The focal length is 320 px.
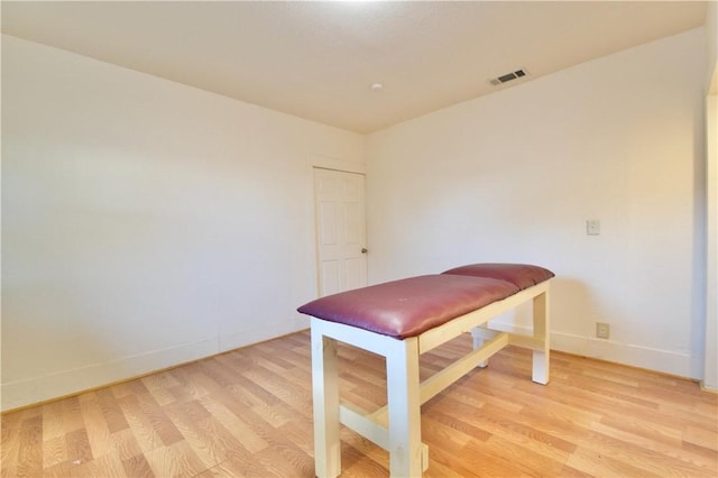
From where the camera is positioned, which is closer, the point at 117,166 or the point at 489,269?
the point at 489,269

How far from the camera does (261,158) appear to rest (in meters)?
3.22

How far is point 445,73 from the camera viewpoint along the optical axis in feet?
8.46

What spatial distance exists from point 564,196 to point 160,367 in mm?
3603

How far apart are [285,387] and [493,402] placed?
1.37 meters

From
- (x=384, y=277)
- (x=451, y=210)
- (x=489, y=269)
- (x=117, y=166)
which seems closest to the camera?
(x=489, y=269)

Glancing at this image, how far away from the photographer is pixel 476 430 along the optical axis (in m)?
1.68

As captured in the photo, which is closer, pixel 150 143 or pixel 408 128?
pixel 150 143

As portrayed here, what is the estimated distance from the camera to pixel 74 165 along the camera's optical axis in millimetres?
2219

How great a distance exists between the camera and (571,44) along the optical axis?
2.21m

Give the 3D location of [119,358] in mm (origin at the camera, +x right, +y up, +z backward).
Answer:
(-1805, -900, -2389)

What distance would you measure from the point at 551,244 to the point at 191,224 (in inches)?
122

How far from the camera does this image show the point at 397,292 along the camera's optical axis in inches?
56.1

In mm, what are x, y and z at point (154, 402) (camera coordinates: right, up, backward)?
(-1348, -1075, -2088)

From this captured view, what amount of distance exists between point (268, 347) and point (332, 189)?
193 cm

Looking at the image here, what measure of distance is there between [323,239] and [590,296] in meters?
2.63

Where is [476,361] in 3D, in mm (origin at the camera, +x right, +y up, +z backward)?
(658, -689, -1778)

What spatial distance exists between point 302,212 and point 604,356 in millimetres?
3018

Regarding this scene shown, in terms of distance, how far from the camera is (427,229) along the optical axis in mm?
3564

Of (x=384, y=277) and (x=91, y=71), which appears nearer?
(x=91, y=71)

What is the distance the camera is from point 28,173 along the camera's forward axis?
206 centimetres

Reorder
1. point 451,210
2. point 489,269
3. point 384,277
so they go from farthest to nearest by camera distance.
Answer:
point 384,277 > point 451,210 > point 489,269

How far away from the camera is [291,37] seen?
2039mm
